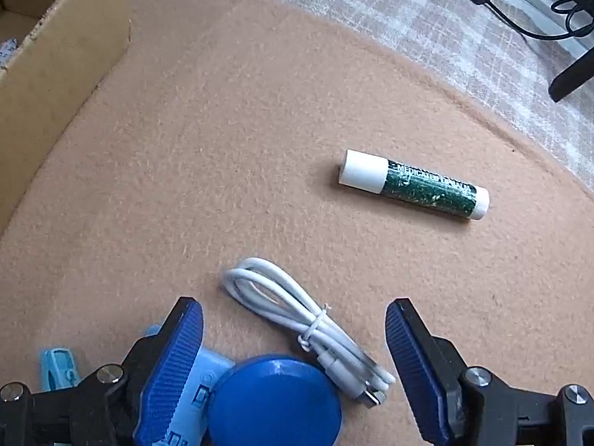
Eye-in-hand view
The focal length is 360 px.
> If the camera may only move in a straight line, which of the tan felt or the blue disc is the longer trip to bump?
The tan felt.
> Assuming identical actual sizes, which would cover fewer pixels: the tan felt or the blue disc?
The tan felt.
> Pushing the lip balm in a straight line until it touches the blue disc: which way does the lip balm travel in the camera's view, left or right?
Left.
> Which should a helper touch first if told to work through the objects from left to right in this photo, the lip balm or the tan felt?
The tan felt.
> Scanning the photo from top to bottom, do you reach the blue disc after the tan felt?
Yes.
